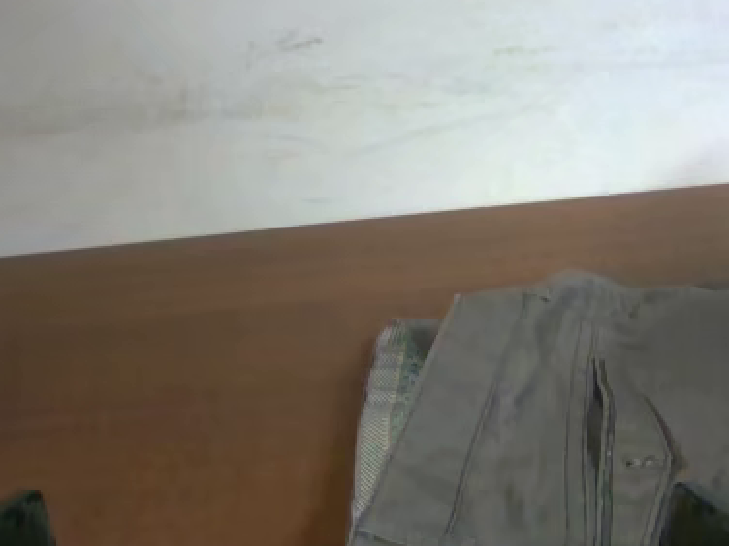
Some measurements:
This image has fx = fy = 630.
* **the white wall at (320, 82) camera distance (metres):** 0.574
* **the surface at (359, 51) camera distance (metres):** 0.563
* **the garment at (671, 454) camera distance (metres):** 0.324
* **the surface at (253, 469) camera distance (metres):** 0.343
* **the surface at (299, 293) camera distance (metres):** 0.516
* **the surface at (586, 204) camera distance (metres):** 0.616
